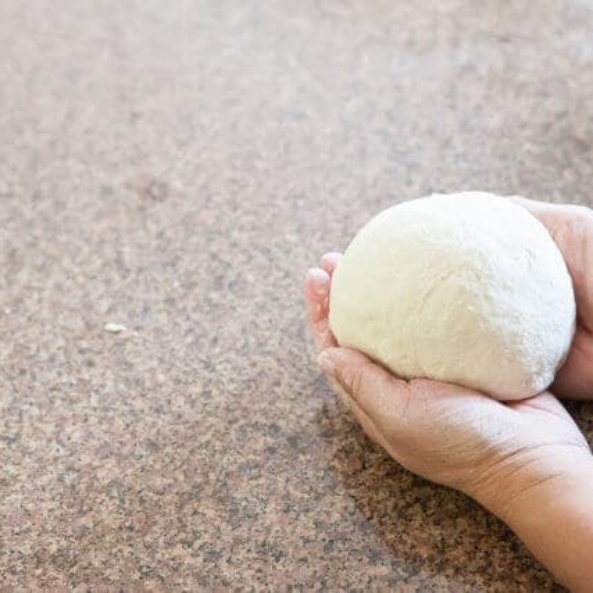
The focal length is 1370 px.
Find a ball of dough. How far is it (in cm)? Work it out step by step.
Location: (457, 295)
Endpoints: (338, 267), (574, 322)
Size in pixels = √((574 − 338)² + (322 − 267)²) = 242 px
True size ≈ 14.5 cm
Depth = focal length × true size ÷ size in pixels = 1370 × 14.5 ÷ 242 = 82.1 cm
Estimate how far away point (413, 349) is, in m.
0.815
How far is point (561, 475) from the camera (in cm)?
79.5
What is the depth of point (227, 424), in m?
0.885
